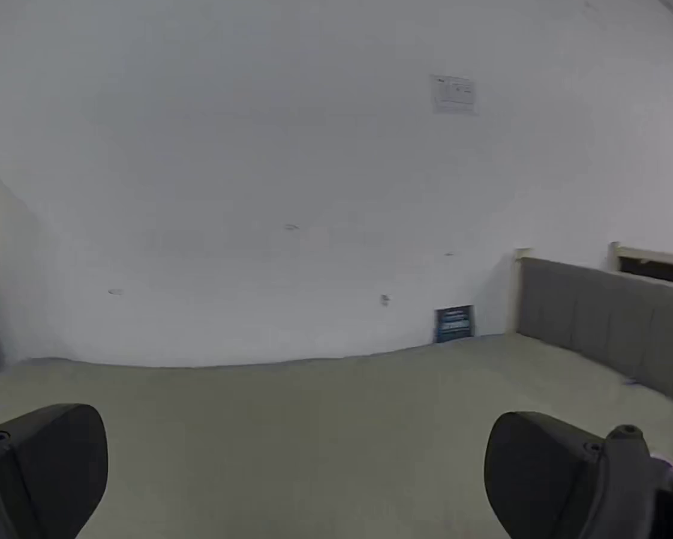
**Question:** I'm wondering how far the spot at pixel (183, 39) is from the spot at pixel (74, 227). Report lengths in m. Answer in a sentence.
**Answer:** The Euclidean distance from the spot at pixel (74, 227) to the spot at pixel (183, 39) measures 0.790 m.

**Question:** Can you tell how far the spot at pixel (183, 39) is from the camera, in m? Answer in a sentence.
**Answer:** The spot at pixel (183, 39) has a depth from the camera of 0.948 m.

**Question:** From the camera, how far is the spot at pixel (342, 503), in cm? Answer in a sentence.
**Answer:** The spot at pixel (342, 503) sits 50.9 cm from the camera.

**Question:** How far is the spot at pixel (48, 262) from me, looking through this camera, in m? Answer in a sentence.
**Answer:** The spot at pixel (48, 262) appears at a camera distance of 0.949 m.

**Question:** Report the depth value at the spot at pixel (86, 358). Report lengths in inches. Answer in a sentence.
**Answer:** Measured from the camera, the spot at pixel (86, 358) is 40.4 in away.

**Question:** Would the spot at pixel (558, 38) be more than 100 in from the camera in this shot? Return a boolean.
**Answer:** false

